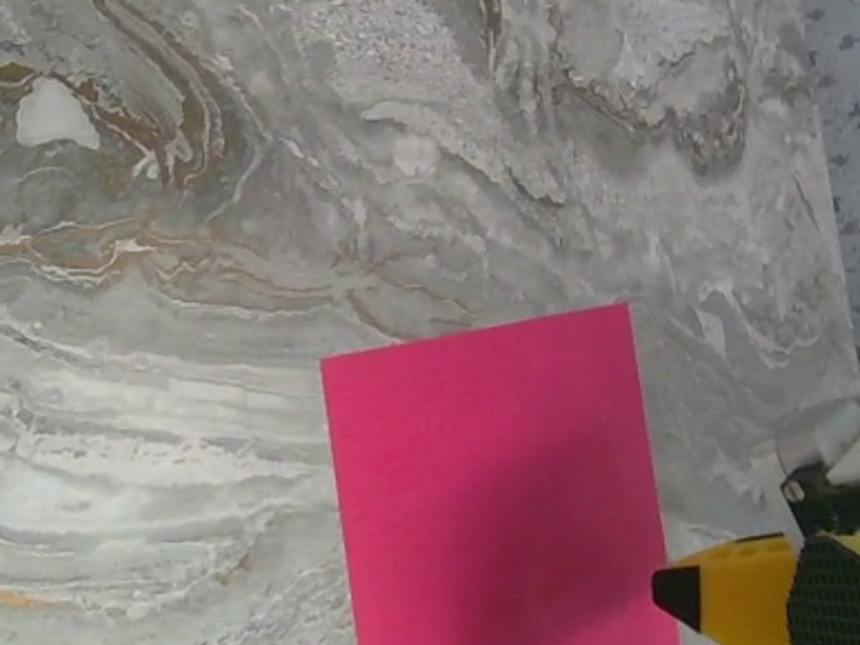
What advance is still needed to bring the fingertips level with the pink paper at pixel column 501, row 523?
approx. 17.1 cm
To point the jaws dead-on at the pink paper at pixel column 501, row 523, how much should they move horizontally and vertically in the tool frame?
4.6 cm right, 14.8 cm down
